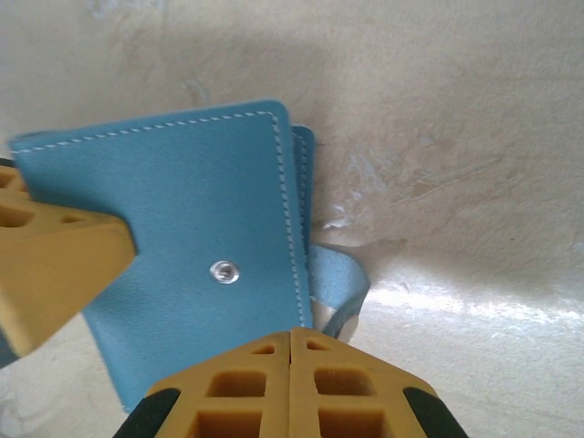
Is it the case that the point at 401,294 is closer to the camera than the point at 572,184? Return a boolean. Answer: False
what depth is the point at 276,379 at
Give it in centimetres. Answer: 6.7 cm.
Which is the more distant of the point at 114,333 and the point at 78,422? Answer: The point at 78,422.
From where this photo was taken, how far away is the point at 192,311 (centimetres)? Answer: 11.9 cm.
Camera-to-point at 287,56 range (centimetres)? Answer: 11.4 cm.
